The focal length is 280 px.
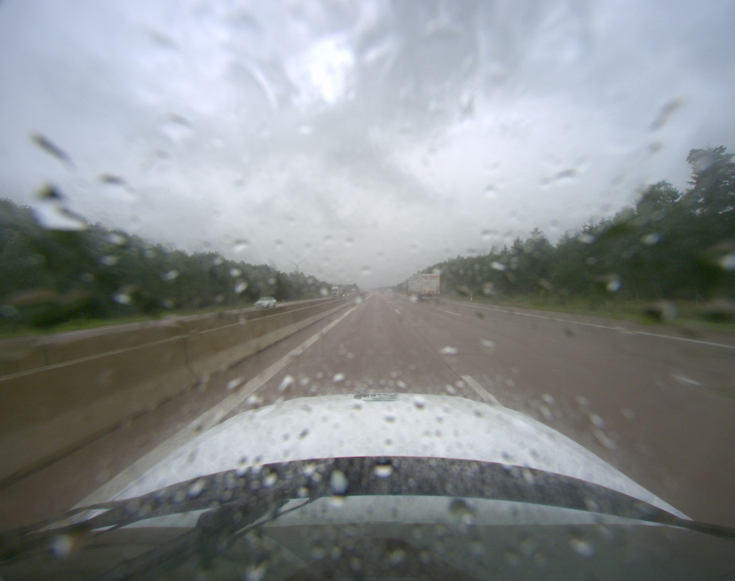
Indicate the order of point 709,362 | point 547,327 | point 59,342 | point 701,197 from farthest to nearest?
point 701,197 > point 547,327 > point 709,362 > point 59,342

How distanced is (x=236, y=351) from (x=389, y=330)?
572cm

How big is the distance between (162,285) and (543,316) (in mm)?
60390

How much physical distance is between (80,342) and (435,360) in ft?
22.4

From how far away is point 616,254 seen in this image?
25113 mm

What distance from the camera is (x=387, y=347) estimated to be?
7.50m

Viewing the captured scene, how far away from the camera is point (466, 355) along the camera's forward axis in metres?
6.34

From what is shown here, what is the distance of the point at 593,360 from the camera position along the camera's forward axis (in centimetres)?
587

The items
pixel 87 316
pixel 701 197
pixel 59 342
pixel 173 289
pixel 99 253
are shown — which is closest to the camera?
pixel 59 342

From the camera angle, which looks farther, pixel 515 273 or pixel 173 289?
pixel 173 289

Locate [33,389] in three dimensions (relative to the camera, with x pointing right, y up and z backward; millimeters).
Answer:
(-3162, -925, -2563)

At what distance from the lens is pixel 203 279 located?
167 ft

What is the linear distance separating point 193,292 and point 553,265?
5938 centimetres

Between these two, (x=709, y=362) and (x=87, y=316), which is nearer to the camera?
(x=709, y=362)

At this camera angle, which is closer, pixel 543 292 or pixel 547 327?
pixel 547 327

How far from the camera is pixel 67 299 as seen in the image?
38.1 meters

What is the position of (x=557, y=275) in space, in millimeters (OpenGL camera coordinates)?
(24870, 1755, -36918)

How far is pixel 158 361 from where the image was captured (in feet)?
13.3

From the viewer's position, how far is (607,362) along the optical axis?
18.2ft

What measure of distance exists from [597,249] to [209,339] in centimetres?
4424

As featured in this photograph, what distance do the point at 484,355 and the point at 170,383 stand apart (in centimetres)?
602

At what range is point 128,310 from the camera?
146 feet

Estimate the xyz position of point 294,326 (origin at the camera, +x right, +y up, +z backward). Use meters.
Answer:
(-2.93, -1.41, -10.31)
